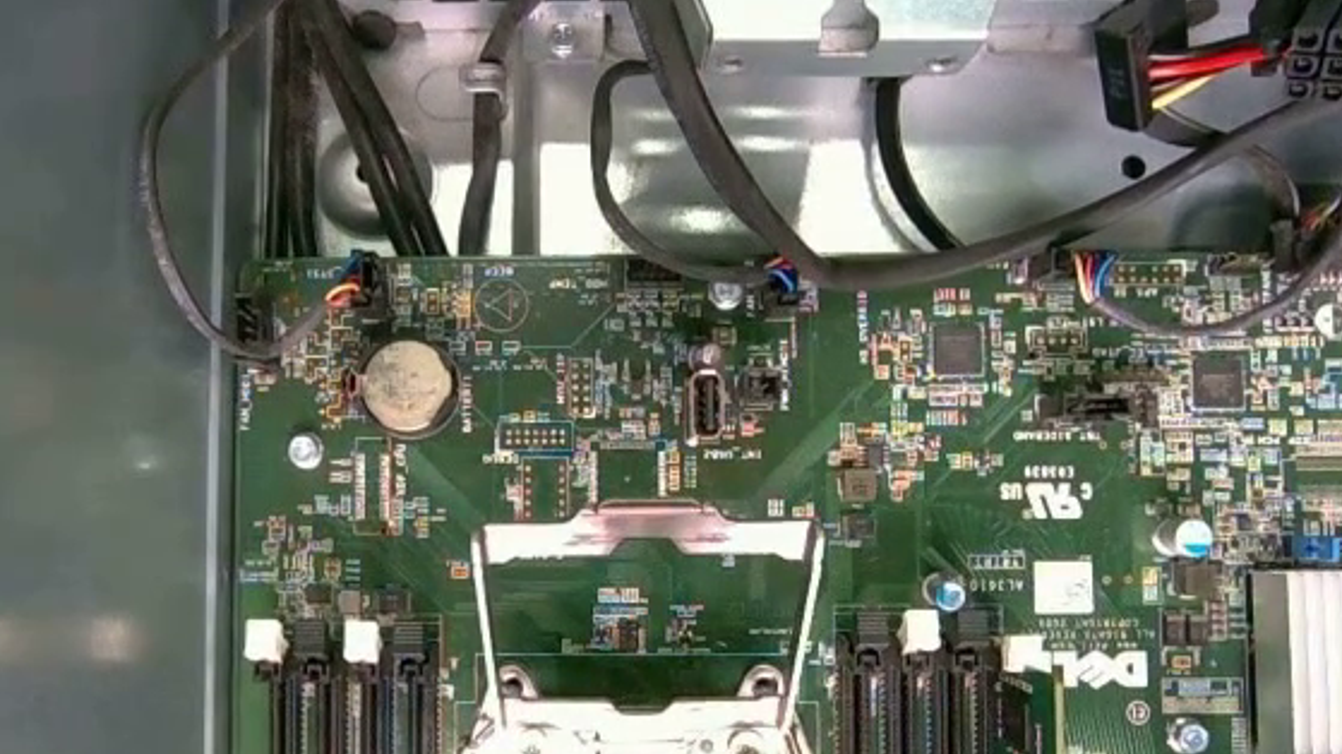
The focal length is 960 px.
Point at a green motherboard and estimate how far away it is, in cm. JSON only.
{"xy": [1035, 483], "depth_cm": 21.0}
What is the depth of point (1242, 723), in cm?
20.7
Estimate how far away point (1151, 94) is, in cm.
18.1
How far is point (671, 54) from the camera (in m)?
0.144
